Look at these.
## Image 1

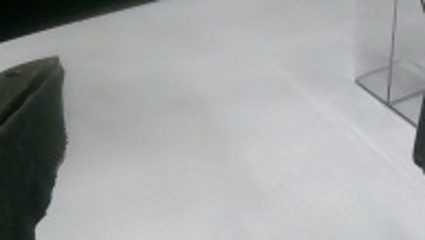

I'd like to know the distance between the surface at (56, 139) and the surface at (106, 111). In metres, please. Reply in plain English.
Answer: Between the surface at (56, 139) and the surface at (106, 111), the distance is 0.31 m.
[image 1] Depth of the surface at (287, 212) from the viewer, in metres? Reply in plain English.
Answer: The photo places the surface at (287, 212) at a depth of 0.30 m.
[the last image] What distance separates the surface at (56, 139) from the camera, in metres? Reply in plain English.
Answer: The distance between the lens and the surface at (56, 139) is 0.10 m.
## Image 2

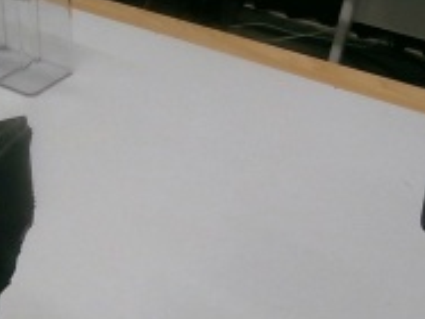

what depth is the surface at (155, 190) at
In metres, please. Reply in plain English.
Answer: In this image, the depth of the surface at (155, 190) is roughly 0.33 m.
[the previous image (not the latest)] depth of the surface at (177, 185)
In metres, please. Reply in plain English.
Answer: The surface at (177, 185) lies at roughly 0.33 m from the camera.
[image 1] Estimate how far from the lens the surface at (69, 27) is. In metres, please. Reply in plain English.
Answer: The distance from the camera to the surface at (69, 27) is 0.55 m.
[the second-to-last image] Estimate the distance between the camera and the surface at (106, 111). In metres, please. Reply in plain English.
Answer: Seen from the camera, the surface at (106, 111) lies at a depth of 0.40 m.
